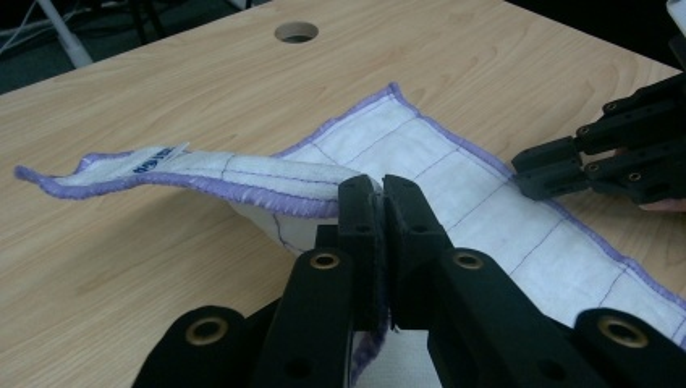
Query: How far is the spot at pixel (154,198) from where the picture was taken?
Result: 0.253 metres
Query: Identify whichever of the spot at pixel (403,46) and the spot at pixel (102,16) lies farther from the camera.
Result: the spot at pixel (102,16)
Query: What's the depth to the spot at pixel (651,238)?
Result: 0.231 metres
